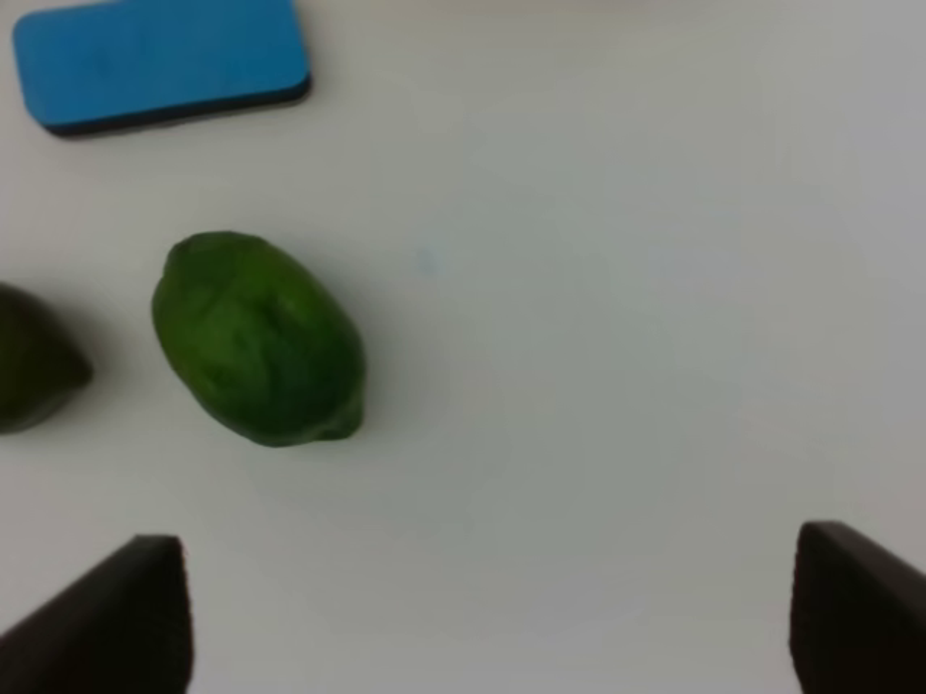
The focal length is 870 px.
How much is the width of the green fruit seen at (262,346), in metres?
about 0.056 m
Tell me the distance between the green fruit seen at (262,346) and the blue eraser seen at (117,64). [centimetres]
about 13.9 cm
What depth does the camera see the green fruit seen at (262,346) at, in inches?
about 11.2 in
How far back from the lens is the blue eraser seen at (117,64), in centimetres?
about 33.9 cm
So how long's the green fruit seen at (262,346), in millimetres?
about 88 mm
